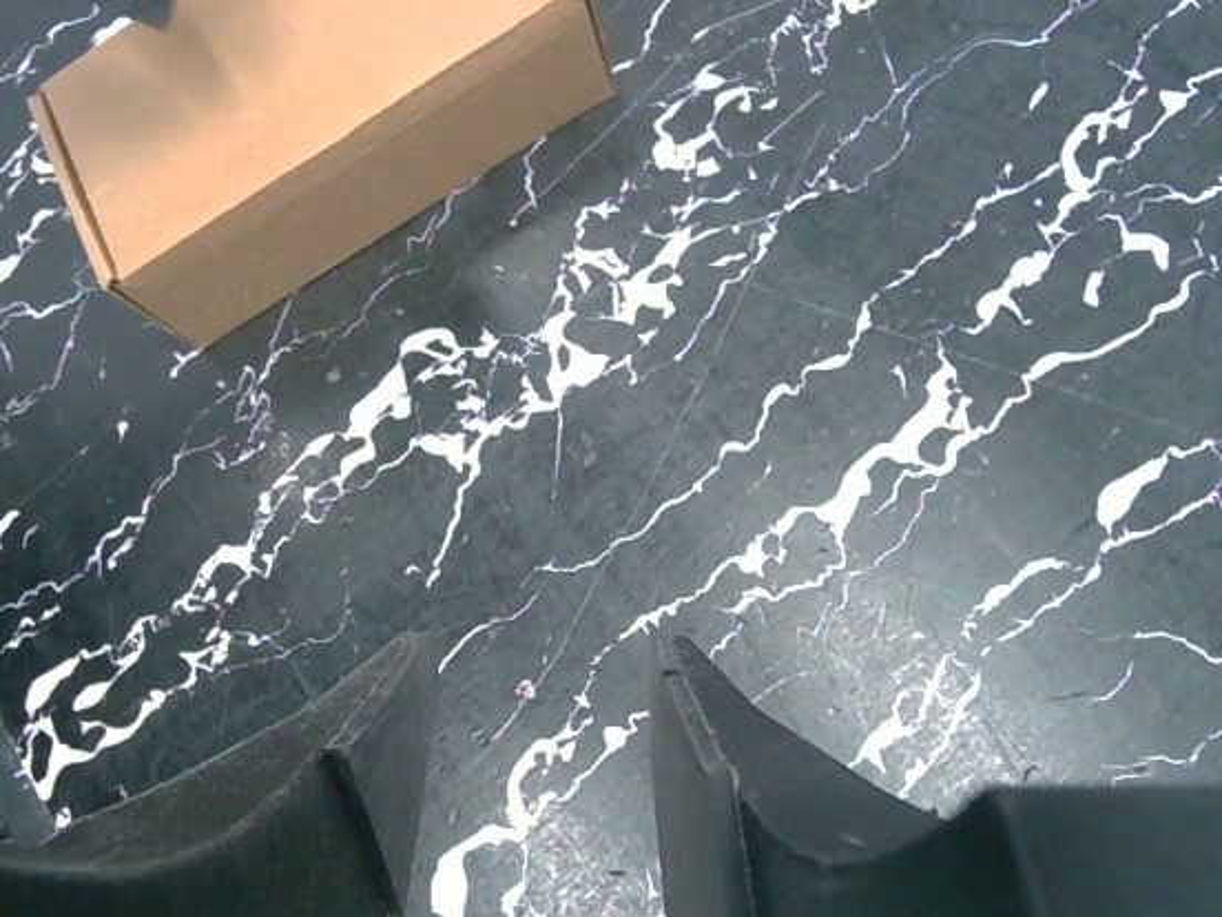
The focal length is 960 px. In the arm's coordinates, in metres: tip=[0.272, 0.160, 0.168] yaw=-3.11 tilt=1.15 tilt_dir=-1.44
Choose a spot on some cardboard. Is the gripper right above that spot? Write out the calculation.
Cardboard: pixel (262, 131)
Spot straight below the gripper: (664, 727)
Offset right in the picture ≈ -0.116 m
Offset up in the picture ≈ 0.188 m
Picture right, in the arm's axes = (cos(yaw), sin(yaw)) = (cos(-3.11), sin(-3.11)) = (-1.000, -0.032)
Picture up, in the arm's axes = (-sin(yaw), cos(yaw)) = (0.032, -1.000)
Move = offset right × picture right + offset up × picture up = -0.116 × (-1.000, -0.032) + 0.188 × (0.032, -1.000) = (0.122, -0.184) m
Goal = tip + move = (0.272, 0.160) + (0.122, -0.184) = (0.394, -0.024) m
Length of the move = √(0.122² + (-0.184)²) = 0.221 m
Lined up (within 0.02 m)? 0.221 ≥ 0.02, so no
